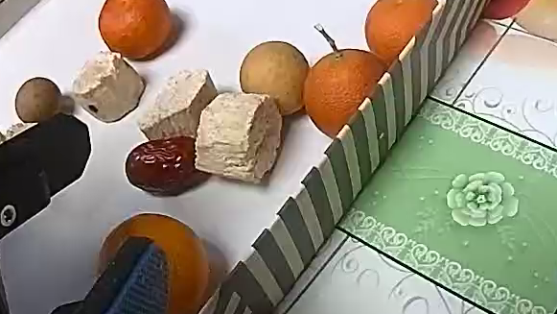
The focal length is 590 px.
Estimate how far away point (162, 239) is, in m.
0.159
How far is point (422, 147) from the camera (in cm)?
20.1
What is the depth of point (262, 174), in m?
0.191
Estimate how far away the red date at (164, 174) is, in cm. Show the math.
Actual size ≈ 2.0 cm
Opposite edges: (153, 140), (172, 196)
Apparent size = √((172 − 153)² + (196 − 140)²) = 59 px
Depth = focal length × actual size ÷ apparent size = 590 × 2.0 ÷ 59 = 20.0 cm
